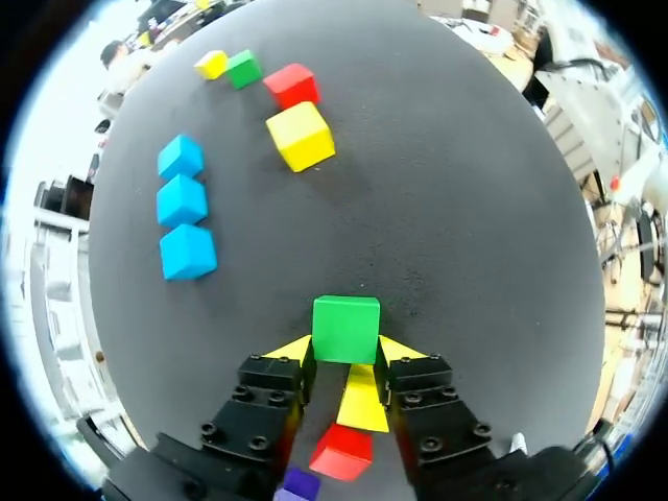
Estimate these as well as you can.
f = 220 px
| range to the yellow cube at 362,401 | 10 cm |
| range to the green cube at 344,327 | 10 cm |
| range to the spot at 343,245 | 13 cm |
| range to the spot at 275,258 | 14 cm |
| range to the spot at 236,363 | 13 cm |
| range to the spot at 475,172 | 13 cm |
